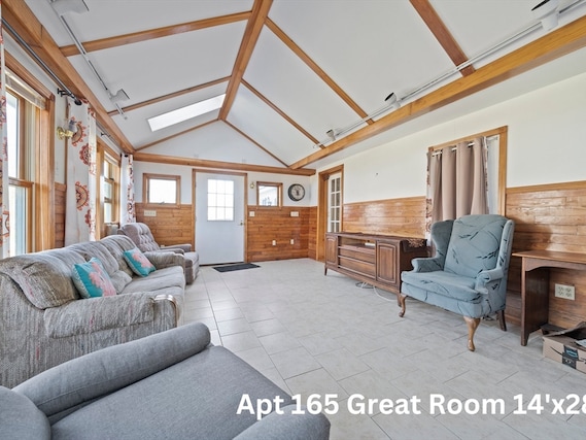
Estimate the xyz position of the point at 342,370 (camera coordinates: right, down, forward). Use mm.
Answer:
(336, 1027, 1747)

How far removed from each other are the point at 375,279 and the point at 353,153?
2.47 metres

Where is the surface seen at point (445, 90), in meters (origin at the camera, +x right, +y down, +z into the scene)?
(1.54, -1.31, 2.61)

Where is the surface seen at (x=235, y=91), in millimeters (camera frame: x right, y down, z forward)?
(-953, -2119, 4185)

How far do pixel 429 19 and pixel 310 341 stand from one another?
9.28 ft

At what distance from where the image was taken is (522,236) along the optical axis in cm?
257

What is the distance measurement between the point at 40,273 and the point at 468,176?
3.85 m

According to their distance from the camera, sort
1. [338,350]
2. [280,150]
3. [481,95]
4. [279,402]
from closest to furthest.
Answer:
[279,402]
[338,350]
[481,95]
[280,150]

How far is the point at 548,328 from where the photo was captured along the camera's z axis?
7.53 ft

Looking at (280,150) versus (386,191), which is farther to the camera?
(280,150)

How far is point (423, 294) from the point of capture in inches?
97.3

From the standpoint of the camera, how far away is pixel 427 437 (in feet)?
4.05

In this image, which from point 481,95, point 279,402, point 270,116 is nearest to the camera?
point 279,402

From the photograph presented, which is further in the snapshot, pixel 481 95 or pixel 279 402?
pixel 481 95

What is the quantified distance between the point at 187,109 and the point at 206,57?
5.23ft

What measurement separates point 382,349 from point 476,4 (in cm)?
269

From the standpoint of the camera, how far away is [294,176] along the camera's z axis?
6.27 metres

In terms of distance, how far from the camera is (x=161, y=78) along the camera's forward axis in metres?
2.93

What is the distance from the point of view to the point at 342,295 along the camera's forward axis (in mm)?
3405

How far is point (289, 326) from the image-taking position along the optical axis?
243cm

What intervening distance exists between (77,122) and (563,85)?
4494 millimetres

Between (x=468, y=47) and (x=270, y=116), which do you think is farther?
(x=270, y=116)

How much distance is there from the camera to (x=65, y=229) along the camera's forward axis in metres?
2.36
